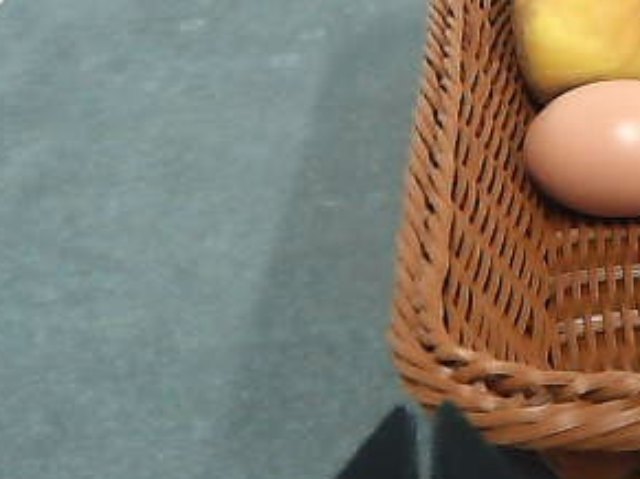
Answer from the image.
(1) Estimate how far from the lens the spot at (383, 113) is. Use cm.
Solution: 43 cm
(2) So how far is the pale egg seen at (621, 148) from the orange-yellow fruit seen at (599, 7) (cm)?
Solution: 6 cm
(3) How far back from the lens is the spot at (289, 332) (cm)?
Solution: 32 cm
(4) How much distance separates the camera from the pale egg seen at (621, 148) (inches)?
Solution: 12 in
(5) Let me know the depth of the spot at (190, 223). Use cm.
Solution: 39 cm
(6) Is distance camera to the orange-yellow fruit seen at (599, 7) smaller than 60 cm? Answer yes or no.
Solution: yes
